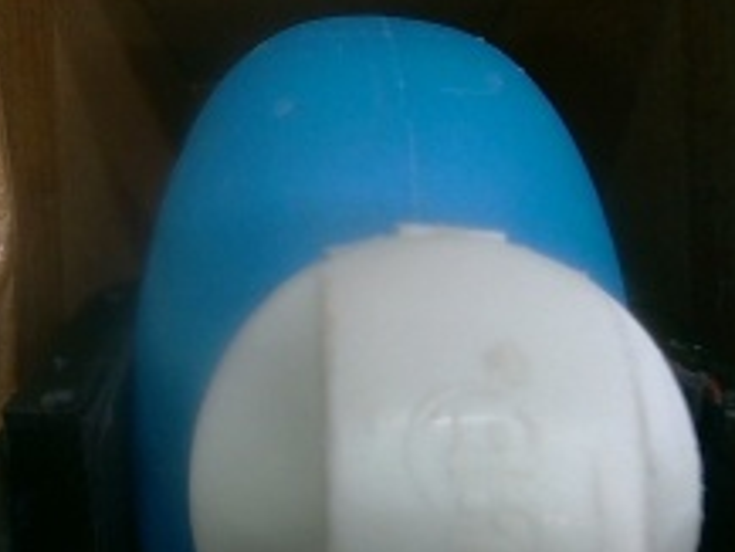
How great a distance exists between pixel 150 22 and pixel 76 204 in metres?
0.085

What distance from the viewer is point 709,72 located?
105 mm

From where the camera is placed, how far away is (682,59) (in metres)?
0.111

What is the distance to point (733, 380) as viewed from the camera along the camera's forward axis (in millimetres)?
79

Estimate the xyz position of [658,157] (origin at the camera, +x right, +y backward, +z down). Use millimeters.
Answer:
(40, -108, -17)

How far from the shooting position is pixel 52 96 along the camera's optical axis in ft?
0.321

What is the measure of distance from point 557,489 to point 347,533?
1.5 centimetres

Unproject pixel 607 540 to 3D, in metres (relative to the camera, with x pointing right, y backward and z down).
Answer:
(0.017, -0.054, 0.019)

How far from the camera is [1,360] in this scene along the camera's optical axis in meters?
0.067

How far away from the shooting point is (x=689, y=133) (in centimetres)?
11.1

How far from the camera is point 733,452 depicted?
73mm

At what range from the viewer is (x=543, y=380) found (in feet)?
0.191

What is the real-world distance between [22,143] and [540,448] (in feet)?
0.223

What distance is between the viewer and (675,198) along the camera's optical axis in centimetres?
11.2

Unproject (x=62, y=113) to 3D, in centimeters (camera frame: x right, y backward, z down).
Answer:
(-4.4, -10.2, -2.3)

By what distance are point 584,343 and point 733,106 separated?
0.055 m
